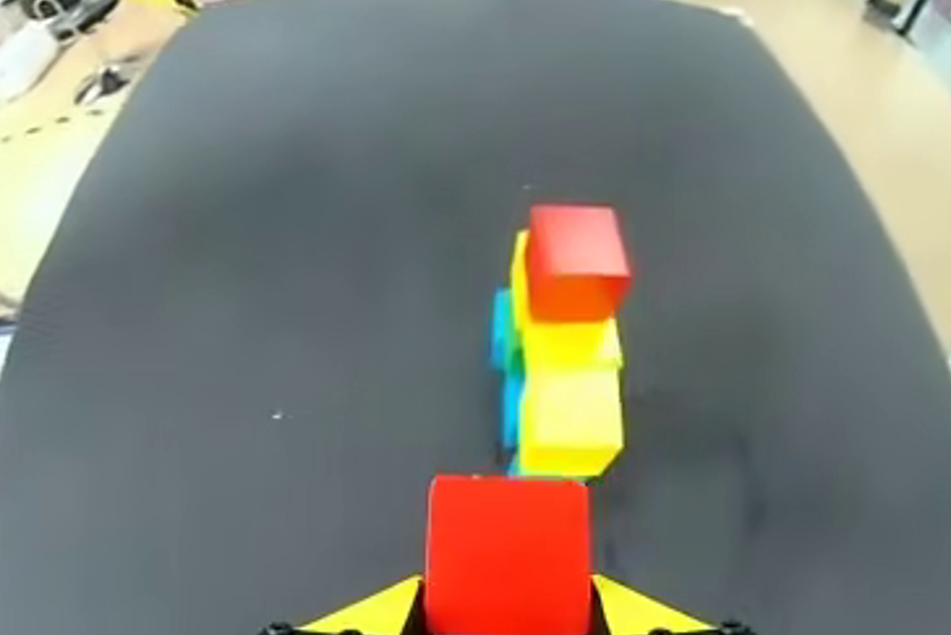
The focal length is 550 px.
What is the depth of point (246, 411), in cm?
25.7
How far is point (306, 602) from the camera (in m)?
0.22
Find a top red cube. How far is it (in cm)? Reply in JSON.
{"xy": [576, 252], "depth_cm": 17.5}
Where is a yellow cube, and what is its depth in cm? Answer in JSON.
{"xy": [570, 408], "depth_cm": 18.1}
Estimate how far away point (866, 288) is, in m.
0.35
